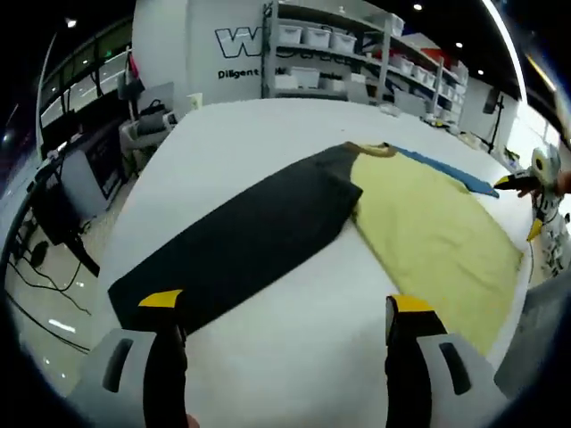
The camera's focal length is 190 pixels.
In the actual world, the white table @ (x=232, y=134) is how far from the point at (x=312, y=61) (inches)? Approx. 101.7 in
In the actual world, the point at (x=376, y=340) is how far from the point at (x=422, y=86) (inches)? Approx. 167.6 in
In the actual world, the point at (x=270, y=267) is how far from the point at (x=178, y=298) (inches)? Approx. 3.3 in
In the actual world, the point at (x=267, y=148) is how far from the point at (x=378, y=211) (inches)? Approx. 9.2 in
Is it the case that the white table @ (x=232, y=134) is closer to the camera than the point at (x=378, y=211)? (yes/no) No
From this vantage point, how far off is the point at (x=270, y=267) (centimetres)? Approx. 15.8 cm
